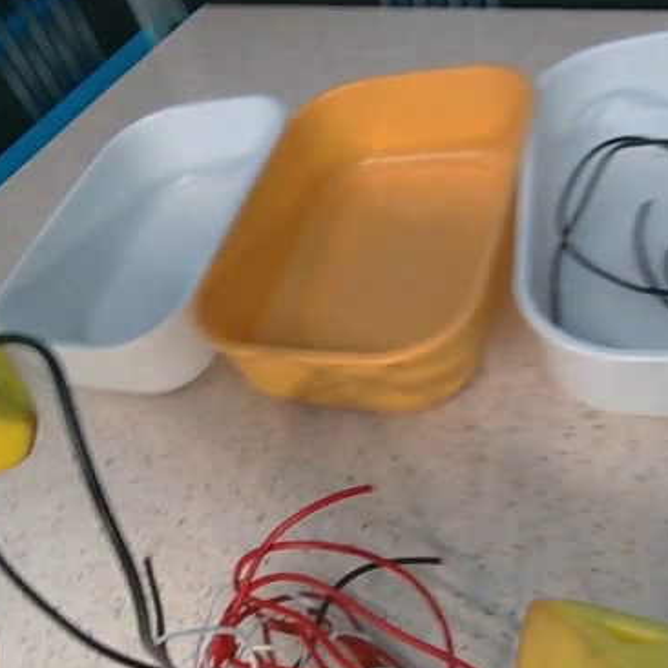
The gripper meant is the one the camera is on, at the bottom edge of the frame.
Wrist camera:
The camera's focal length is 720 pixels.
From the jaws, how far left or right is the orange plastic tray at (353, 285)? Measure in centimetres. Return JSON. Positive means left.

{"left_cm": -6.7}

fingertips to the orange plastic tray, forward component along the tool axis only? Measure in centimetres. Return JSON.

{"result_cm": 37.0}

